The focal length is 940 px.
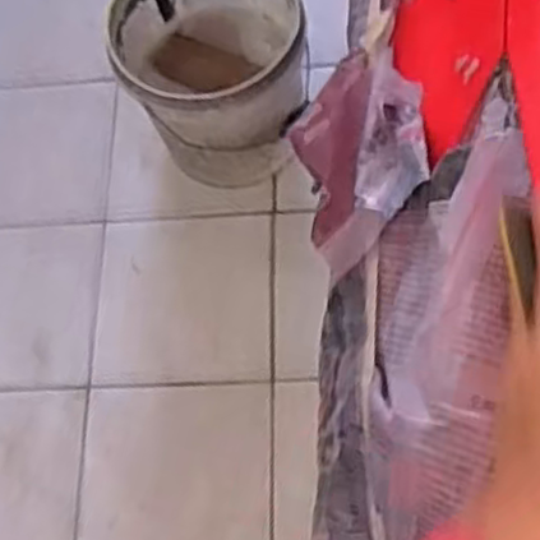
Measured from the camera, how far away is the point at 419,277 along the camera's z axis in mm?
554

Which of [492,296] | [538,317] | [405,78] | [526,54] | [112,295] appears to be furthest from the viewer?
[112,295]

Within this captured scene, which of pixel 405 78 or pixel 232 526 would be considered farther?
pixel 232 526

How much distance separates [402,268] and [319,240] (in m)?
0.105

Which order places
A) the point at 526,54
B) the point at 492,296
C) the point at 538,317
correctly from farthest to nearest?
the point at 526,54 > the point at 492,296 > the point at 538,317

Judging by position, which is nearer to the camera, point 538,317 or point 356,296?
point 538,317

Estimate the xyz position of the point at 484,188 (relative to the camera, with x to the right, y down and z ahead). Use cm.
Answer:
(12.1, -4.6, 52.4)

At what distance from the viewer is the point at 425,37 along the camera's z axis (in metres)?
0.640

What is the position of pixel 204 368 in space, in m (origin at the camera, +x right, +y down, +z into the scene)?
(-0.102, 0.154, 1.489)

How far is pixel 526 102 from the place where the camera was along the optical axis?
537 millimetres

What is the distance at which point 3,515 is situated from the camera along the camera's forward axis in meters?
1.425

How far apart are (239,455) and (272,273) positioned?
0.968ft

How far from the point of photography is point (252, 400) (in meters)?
1.455

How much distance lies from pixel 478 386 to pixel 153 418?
1031mm

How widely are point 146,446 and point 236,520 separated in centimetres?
17.8

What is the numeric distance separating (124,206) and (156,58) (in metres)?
0.260

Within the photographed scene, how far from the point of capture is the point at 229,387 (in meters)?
1.468

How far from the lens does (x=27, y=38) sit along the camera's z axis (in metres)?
1.771

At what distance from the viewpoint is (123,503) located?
1.422 meters

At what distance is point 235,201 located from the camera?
1.587m

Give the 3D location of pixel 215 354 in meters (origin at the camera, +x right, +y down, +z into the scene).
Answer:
(-0.086, 0.132, 1.498)

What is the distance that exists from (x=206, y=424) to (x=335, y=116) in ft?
2.806
